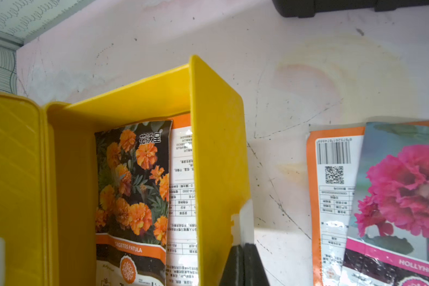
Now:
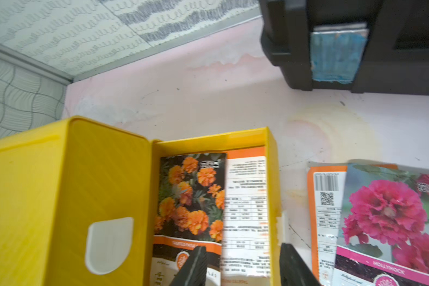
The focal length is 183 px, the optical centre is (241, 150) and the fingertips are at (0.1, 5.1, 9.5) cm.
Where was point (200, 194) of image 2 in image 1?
[140, 181]
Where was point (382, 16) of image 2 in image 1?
out of view
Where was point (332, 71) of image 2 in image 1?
out of view
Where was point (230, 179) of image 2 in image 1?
[177, 157]
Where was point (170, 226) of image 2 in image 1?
[112, 222]
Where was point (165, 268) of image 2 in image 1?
[111, 274]
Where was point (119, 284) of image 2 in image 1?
out of view
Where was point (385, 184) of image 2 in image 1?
[425, 150]
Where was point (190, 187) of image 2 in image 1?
[128, 171]
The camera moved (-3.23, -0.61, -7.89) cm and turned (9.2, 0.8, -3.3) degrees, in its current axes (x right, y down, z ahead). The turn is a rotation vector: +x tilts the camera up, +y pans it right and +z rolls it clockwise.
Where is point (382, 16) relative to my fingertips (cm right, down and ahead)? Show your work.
Same point in image 1: out of view, so can't triangulate
Estimated depth ≈ 13.7 cm
Right of the camera ≈ 10.6 cm
Down from the camera ≈ -9.4 cm
Offset = (right, down, depth) - fingertips = (10.6, -9.4, 13.7) - (0.1, 5.1, 9.5) = (10.5, -14.5, 4.2) cm
Would closing now pinch that exact spot? no
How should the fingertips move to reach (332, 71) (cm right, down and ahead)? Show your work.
Same point in image 1: out of view, so can't triangulate
Estimated depth ≈ 20.3 cm
Right of the camera ≈ 10.1 cm
Down from the camera ≈ -8.2 cm
Offset = (right, down, depth) - fingertips = (10.1, -8.2, 20.3) - (0.1, 5.1, 9.5) = (10.0, -13.3, 10.8) cm
Would closing now pinch that exact spot? no
